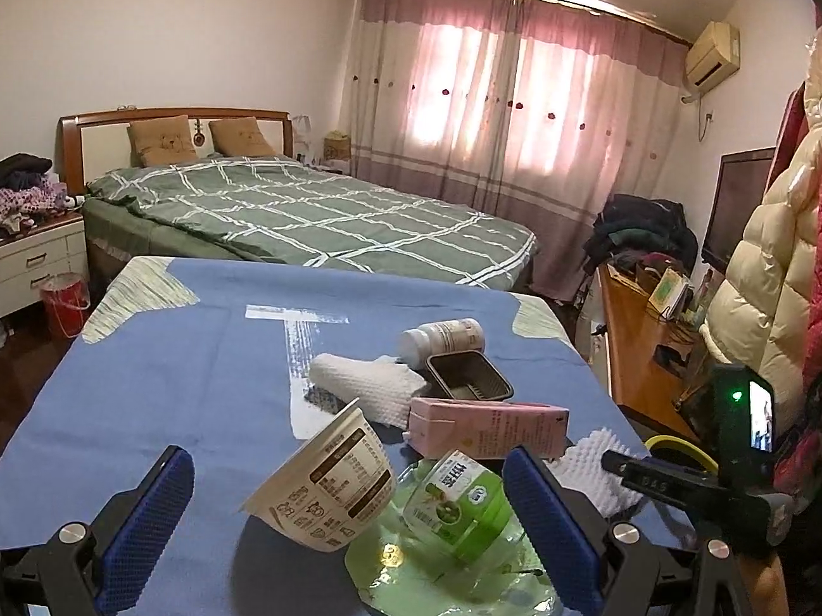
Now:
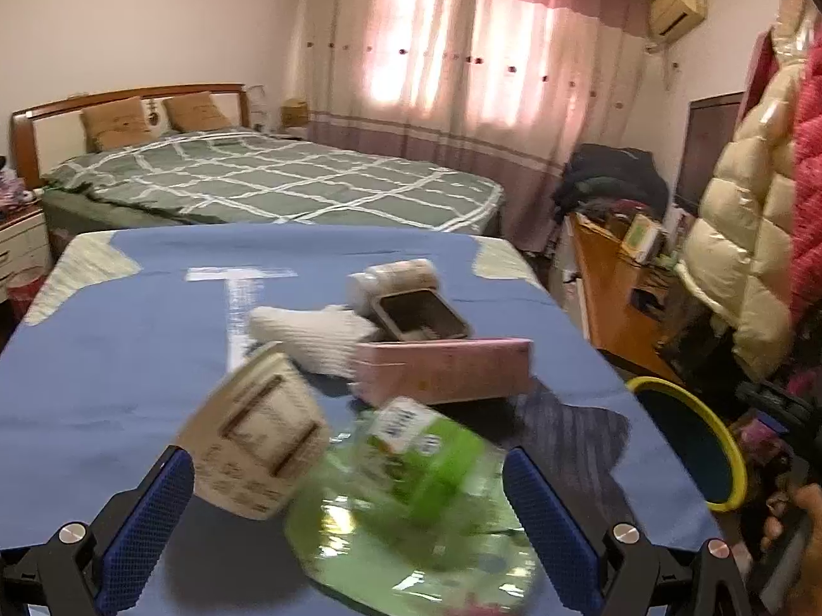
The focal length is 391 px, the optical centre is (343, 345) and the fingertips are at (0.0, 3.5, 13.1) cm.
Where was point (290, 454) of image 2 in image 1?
[366, 498]
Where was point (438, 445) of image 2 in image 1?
[484, 495]
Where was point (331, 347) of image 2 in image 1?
[387, 398]
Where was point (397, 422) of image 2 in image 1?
[452, 474]
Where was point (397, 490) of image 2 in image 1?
[445, 532]
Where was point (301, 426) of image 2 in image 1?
[376, 474]
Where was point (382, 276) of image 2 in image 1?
[435, 335]
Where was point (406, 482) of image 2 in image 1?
[454, 526]
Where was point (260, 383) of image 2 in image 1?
[346, 436]
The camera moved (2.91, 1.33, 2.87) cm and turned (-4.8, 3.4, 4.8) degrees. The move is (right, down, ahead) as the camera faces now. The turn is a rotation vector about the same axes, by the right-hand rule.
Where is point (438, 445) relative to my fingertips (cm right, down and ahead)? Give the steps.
Same point in image 1: (484, 495)
Lens distortion: too large to triangulate
Depth by eye ≈ 18.8 cm
Right of the camera ≈ 4.8 cm
Down from the camera ≈ 5.0 cm
Offset = (right, down, depth) - fingertips = (4.8, 5.0, 18.8) - (0.0, 3.5, 13.1) = (4.8, 1.5, 5.7) cm
Between the fingers? no
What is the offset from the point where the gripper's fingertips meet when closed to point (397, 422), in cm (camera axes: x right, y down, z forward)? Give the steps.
Same point in image 1: (452, 474)
Lens distortion: too large to triangulate
Depth by eye ≈ 19.8 cm
Right of the camera = (x - centre x) * depth / focal length = (397 - 343) * 19.8 / 391 = 2.7 cm
Down from the camera = (y - centre y) * depth / focal length = (422 - 345) * 19.8 / 391 = 3.9 cm
Offset = (right, down, depth) - fingertips = (2.7, 3.9, 19.8) - (0.0, 3.5, 13.1) = (2.7, 0.4, 6.7) cm
Between the fingers? no
